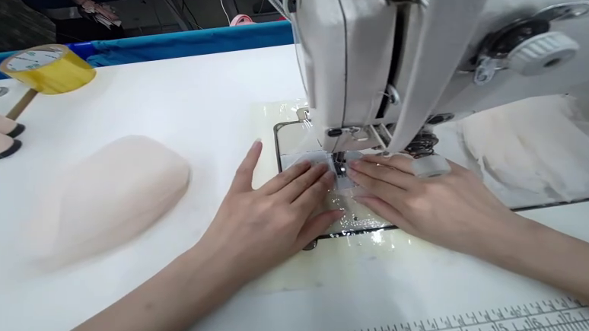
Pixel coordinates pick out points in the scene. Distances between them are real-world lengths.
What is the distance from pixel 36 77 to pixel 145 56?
0.200 m

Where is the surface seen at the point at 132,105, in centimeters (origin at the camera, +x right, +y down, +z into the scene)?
(-23.9, -12.0, 36.1)

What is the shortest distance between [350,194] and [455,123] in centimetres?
17.2

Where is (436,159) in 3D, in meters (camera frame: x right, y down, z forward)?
(0.077, -0.004, 0.128)

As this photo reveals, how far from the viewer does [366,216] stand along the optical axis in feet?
0.796

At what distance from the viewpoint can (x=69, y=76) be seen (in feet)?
1.246

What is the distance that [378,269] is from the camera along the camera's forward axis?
0.713 feet

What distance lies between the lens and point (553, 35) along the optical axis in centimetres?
5.6

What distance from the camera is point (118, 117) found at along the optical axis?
35.1 centimetres

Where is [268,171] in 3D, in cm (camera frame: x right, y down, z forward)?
(-2.8, 0.8, 27.7)

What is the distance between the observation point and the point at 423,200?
18.3 cm

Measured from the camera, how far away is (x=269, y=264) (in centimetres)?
20.5

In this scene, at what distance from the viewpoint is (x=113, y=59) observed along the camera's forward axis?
0.511m

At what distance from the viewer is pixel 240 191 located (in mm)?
223

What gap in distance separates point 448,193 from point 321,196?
10.4cm
